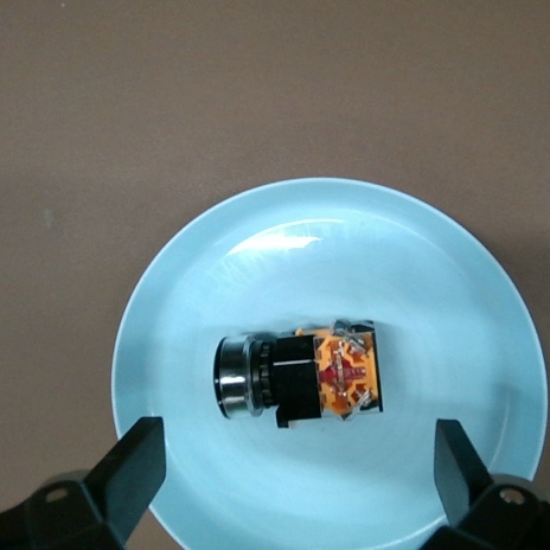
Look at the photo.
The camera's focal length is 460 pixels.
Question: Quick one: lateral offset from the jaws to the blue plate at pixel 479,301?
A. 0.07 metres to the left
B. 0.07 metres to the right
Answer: B

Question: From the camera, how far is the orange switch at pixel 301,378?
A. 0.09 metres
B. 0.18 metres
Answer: B

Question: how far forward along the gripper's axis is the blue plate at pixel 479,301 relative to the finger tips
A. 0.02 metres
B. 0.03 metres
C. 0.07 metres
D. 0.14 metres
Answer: B

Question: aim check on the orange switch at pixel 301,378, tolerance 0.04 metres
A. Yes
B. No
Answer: A

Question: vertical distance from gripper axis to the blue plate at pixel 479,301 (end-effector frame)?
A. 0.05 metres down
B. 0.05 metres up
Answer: B

